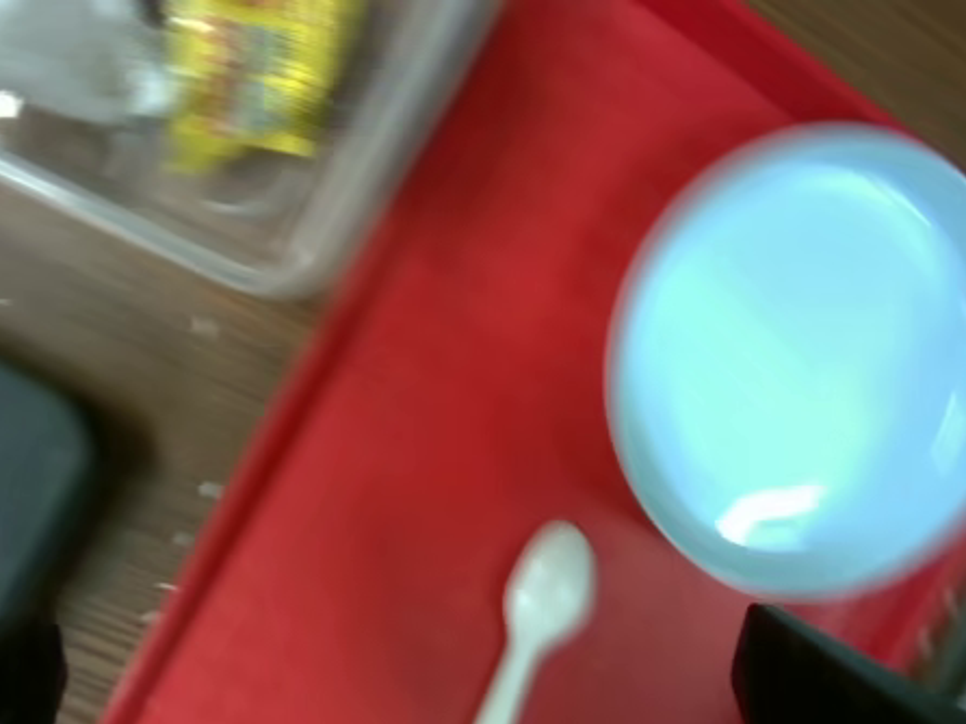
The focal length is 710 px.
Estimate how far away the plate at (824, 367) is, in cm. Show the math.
Physical span ≈ 18.6 cm
Opposite edges: (678, 547), (963, 175)
Span in pixels = √((963 − 678)² + (547 − 175)²) = 469 px
Depth = focal length × physical span ÷ span in pixels = 710 × 18.6 ÷ 469 = 28.2 cm
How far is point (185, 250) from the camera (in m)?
0.261
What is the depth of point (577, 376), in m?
0.287
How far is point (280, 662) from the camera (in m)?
0.284
